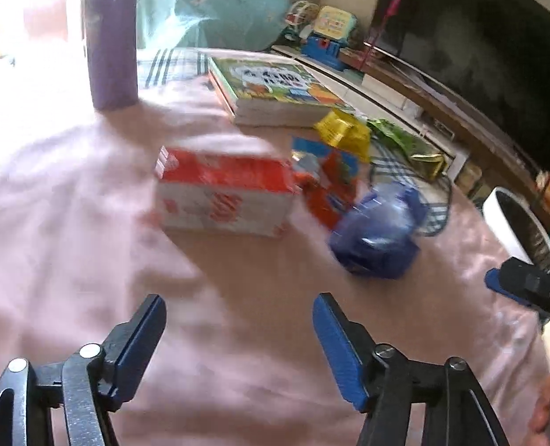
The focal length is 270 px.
### How far is the green wrapper at x=403, y=141 located from the yellow wrapper at x=344, y=126 (centimetres)?
11.9

### whats closer to the camera the green wrapper at x=403, y=141 or the yellow wrapper at x=344, y=126
yellow wrapper

### Hey, which is nearer the camera, the purple flask at x=112, y=34 or the pink bedcover at x=29, y=290?
pink bedcover

### Q: distance between the pink bedcover at x=29, y=290 and the crumpled blue wrapper at x=375, y=233 (centimetres)?
22.1

